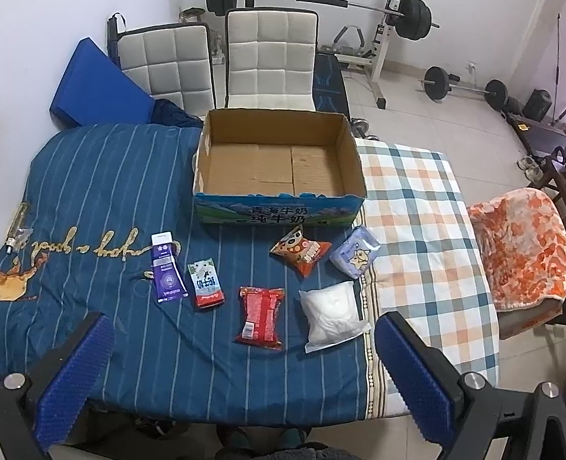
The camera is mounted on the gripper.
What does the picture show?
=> An open cardboard box and several packaged items sit on a cloth-covered surface, with robot arms or grippers at the bottom corners.
At what distance from the camera does the red pack seen at (261, 315) appear, in inches? No need to be exact. Answer in JSON.
=> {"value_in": 21}
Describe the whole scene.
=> A surface covered with a striped blue cloth and a plaid cloth holds an open cardboard box, with a purple tube, a small carton and several packets in front of it. Two white padded chairs stand behind it, with barbells and gym equipment on the tiled floor further back. Dark and blue gripper parts reach in from the lower left and right.
